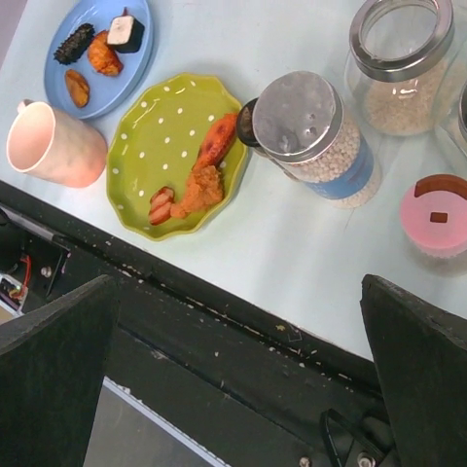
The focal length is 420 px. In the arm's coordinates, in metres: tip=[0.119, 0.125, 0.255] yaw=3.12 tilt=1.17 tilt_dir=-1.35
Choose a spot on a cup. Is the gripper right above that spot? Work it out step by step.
Cup: at (53, 146)
Where the gripper would land: (380, 310)
Offset right in the image ≈ -0.329 m
Offset up in the image ≈ 0.188 m
Image right, in the arm's axes = (cos(yaw), sin(yaw)) = (cos(3.12), sin(3.12)) = (-1.000, 0.022)
Image up, in the arm's axes = (-sin(yaw), cos(yaw)) = (-0.022, -1.000)
Move = offset right · image right + offset up · image up = -0.329 · (-1.000, 0.022) + 0.188 · (-0.022, -1.000) = (0.325, -0.195) m
New position = tip + move = (0.119, 0.125) + (0.325, -0.195) = (0.444, -0.070) m
Distance to move = √(0.325² + (-0.195)²) = 0.379 m
Lined up (within 0.02 m)? 0.379 ≥ 0.02, so no
